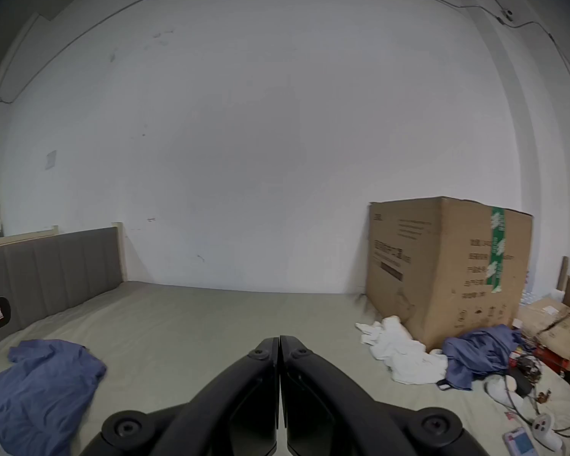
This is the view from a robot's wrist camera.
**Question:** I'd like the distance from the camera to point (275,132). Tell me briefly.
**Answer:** Around 1.087 metres.

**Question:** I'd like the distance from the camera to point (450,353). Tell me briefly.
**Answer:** Around 0.411 metres.

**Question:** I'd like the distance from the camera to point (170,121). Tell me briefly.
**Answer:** Around 1.104 metres.

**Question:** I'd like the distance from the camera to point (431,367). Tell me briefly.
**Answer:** Around 0.412 metres.

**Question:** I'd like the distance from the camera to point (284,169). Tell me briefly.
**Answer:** Around 1.101 metres.

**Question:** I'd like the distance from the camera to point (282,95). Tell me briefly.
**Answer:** Around 1.067 metres.

